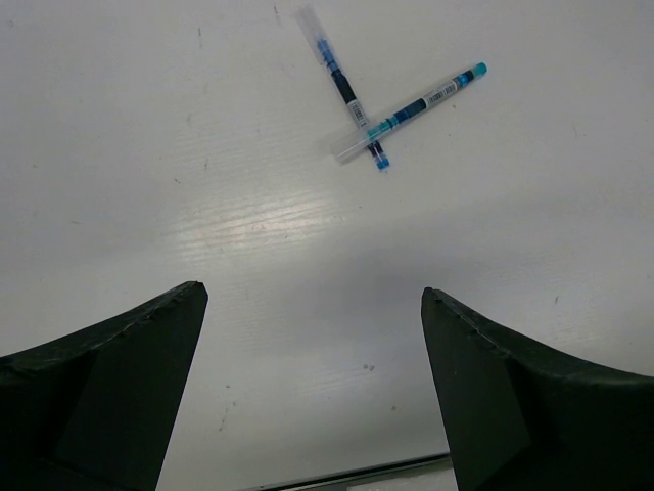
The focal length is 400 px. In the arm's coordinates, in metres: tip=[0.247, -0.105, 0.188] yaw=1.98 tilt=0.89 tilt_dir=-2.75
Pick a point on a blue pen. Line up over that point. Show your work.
Blue pen: pixel (345, 148)
Where the gripper would land: (315, 271)
Offset right in the picture ≈ 0.023 m
Offset up in the picture ≈ 0.099 m
Picture right, in the arm's axes = (cos(yaw), sin(yaw)) = (cos(1.98), sin(1.98)) = (-0.398, 0.917)
Picture up, in the arm's axes = (-sin(yaw), cos(yaw)) = (-0.917, -0.398)
Move = offset right · picture right + offset up · picture up = 0.023 · (-0.398, 0.917) + 0.099 · (-0.917, -0.398) = (-0.100, -0.018) m
Goal = tip + move = (0.247, -0.105) + (-0.100, -0.018) = (0.147, -0.123) m
Distance to move = √((-0.100)² + (-0.018)²) = 0.102 m
Lined up before moving (within 0.02 m)? 0.102 ≥ 0.02, so no
